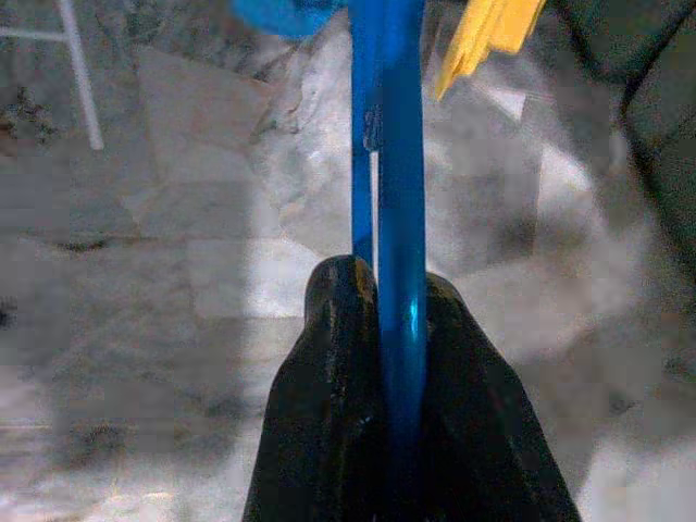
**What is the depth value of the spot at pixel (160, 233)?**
0.754m.

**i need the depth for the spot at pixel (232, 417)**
0.634m.

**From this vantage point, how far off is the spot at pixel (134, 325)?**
0.671m.

